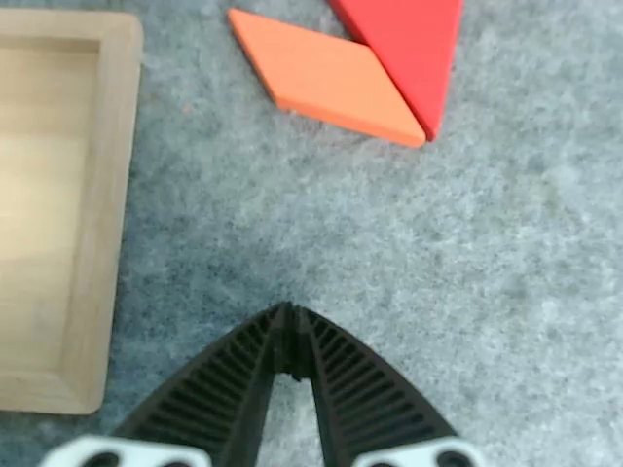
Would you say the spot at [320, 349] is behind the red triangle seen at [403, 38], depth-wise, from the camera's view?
No.
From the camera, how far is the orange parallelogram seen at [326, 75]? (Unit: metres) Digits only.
0.138
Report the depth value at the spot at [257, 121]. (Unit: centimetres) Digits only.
14.4
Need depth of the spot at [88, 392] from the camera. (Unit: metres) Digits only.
0.123
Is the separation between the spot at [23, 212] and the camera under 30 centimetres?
Yes.
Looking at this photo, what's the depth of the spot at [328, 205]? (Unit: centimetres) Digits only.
14.0
